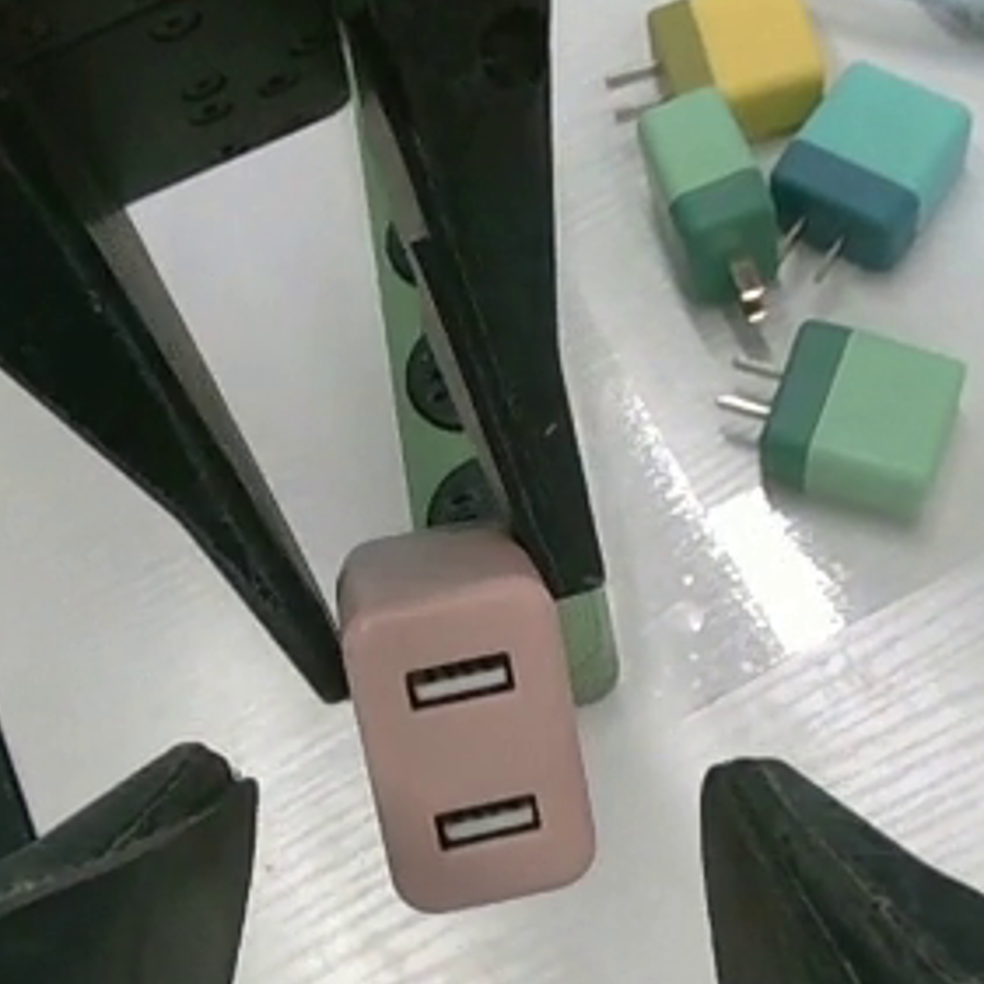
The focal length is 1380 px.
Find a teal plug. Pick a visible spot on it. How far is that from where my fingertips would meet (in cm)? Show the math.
Where the fingertips would meet: pixel (472, 774), depth ≈ 14.9 cm
Teal plug: pixel (866, 176), depth ≈ 37.8 cm
Forward = object depth - fingertip depth = 37.8 - 14.9 = 22.9 cm
Right of the fingertips ≈ 10.5 cm
Down from the fingertips ≈ -13.6 cm
Total distance = √(forward² + right² + down²) = √(22.9² + 10.5² + (-13.6)²) = 28.6 cm
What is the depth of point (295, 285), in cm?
43.8
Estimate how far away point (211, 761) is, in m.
0.13
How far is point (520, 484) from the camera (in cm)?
17.5
